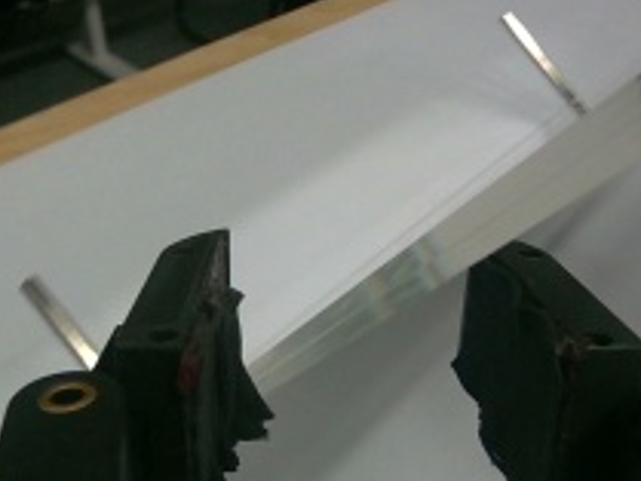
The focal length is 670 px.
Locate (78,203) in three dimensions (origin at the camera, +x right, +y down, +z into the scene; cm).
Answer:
(-11.9, -1.8, 32.3)

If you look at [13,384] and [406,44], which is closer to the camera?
[13,384]

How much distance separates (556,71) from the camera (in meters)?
0.45

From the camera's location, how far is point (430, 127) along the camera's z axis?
39.2 centimetres

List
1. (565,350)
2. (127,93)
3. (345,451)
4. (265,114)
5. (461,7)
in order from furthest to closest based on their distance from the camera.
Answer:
(461,7), (127,93), (265,114), (345,451), (565,350)

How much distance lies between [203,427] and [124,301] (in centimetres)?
20.3

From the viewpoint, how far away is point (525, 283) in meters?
0.09

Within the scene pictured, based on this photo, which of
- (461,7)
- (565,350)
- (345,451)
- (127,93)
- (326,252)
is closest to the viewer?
(565,350)

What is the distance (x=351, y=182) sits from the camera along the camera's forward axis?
0.34 m

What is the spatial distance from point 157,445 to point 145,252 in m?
0.23

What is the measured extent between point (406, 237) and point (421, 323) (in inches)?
2.22

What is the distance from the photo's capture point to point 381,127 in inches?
15.36

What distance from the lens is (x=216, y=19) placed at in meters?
2.13

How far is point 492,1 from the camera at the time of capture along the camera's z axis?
1.811ft

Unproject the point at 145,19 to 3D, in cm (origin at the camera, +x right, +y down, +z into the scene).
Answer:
(-55.8, -70.2, 212.1)

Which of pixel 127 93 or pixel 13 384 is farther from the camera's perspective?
pixel 127 93

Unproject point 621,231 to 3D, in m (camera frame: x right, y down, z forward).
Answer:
(0.142, -0.004, 0.323)

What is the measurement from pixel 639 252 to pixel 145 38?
1929mm

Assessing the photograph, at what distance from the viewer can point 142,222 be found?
31.4 cm

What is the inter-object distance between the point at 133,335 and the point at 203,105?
34.3 centimetres

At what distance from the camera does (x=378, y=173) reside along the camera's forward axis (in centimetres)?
35.3

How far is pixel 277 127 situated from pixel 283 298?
0.465ft

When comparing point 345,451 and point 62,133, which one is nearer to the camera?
point 345,451
